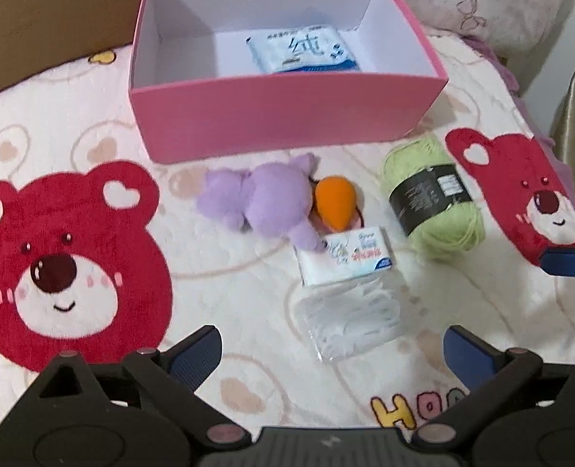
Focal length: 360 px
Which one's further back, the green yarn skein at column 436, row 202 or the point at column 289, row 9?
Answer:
The point at column 289, row 9, by depth.
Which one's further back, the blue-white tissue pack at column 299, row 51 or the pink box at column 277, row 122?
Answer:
The blue-white tissue pack, by depth.
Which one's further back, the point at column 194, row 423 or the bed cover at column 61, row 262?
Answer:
The bed cover at column 61, row 262, by depth.
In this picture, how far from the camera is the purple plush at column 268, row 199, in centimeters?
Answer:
It's roughly 30.4 centimeters from the lens.
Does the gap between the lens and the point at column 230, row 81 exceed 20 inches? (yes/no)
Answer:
no
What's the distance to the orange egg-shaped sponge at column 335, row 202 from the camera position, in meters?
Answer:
That's 0.315 meters.
